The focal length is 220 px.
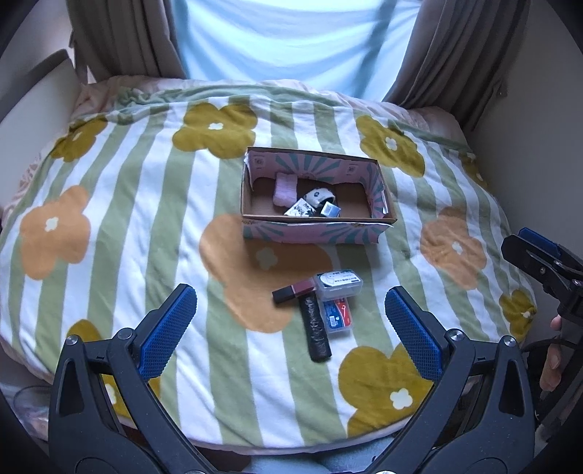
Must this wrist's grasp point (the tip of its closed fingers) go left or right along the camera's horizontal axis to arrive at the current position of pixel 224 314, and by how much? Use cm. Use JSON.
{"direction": "left", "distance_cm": 12.2}

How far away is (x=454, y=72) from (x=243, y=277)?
1.23 meters

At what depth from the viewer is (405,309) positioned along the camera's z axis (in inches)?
3.29

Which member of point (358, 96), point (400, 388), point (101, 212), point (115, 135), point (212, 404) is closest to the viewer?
point (212, 404)

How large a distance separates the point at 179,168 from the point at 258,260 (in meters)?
0.30

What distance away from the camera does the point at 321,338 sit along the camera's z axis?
1.199ft

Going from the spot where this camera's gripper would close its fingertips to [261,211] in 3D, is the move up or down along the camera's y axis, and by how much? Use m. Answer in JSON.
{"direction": "up", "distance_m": 0.062}

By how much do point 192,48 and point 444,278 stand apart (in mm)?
1309

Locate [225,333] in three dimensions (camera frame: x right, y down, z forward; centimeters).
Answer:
(-11.8, 19.3, 35.2)

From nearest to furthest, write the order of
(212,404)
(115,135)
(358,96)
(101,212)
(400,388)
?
1. (212,404)
2. (400,388)
3. (101,212)
4. (115,135)
5. (358,96)

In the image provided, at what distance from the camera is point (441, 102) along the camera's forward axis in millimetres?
842

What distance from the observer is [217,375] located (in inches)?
11.95

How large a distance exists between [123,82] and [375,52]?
1.18m

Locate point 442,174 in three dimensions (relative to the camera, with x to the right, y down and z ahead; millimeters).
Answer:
(514, -168, 629)

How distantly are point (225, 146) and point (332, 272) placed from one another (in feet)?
1.35

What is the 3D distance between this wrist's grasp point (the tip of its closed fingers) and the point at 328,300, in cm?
30.1

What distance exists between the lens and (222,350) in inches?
13.07

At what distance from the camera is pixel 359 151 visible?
63.1cm

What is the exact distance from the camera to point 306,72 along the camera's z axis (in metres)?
0.93

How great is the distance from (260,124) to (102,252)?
21.85 inches

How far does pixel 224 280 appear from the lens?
16.16 inches

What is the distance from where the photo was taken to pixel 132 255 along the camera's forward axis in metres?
0.39

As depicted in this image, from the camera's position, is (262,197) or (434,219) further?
(434,219)

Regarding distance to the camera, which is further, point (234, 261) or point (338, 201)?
point (338, 201)

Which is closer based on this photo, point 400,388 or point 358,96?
point 400,388

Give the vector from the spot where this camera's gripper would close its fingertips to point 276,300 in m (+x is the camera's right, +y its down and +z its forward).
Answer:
(-0.029, 0.108, 0.271)

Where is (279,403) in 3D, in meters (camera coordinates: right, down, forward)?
(-0.020, 0.300, 0.286)
